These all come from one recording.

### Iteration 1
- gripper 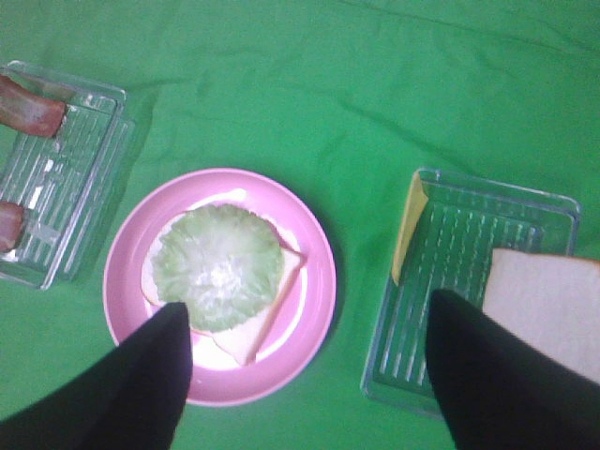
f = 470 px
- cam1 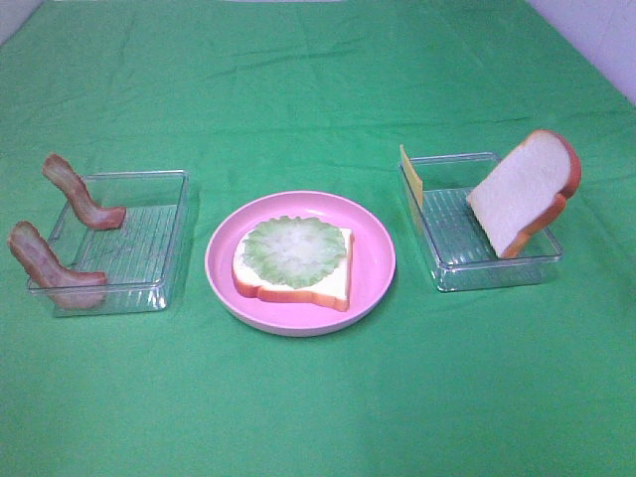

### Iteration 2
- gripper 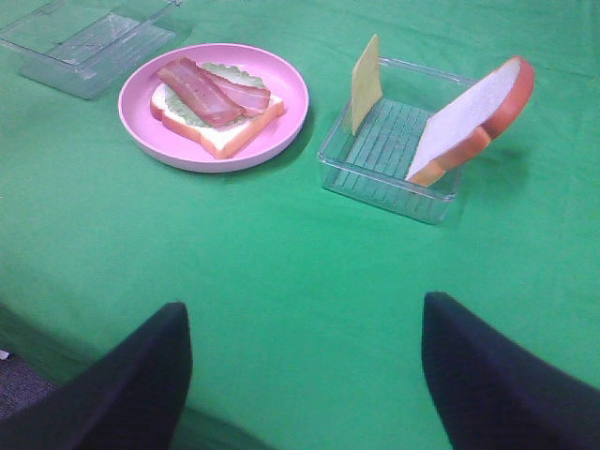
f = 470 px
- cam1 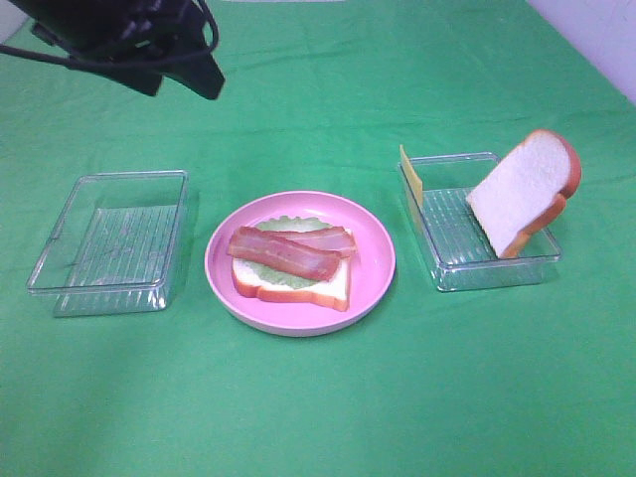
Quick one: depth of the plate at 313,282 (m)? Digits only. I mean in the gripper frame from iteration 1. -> 0.428
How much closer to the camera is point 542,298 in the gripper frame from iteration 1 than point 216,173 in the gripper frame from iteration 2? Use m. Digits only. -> 0.124
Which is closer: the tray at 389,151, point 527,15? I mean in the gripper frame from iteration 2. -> tray at 389,151
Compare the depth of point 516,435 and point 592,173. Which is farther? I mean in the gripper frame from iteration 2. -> point 592,173
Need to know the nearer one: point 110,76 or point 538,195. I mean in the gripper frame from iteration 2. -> point 538,195
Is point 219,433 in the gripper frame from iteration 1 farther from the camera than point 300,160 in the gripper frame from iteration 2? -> no
